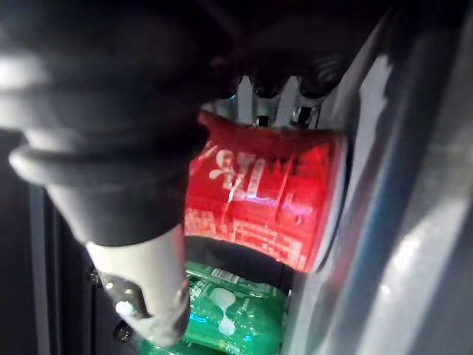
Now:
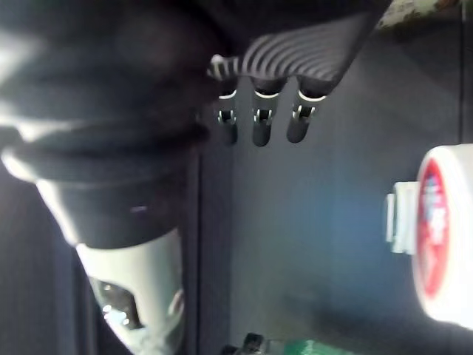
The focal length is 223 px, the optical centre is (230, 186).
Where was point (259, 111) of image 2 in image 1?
on the gripper
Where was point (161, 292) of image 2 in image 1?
on the gripper
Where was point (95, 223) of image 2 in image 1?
on the gripper
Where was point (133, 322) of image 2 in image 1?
on the gripper
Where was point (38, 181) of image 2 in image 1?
on the gripper
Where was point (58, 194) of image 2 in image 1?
on the gripper
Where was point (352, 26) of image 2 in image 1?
on the gripper
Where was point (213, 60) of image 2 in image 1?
on the gripper
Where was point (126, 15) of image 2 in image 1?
on the gripper
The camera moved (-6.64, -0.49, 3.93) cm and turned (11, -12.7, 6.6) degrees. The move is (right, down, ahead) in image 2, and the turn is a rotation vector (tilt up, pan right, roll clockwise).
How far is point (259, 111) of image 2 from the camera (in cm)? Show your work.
Same point in image 1: it moves with the camera, so can't triangulate
Depth ≈ 15.4 cm
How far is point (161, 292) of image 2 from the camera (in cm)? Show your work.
Same point in image 1: it moves with the camera, so can't triangulate
Depth ≈ 7.7 cm
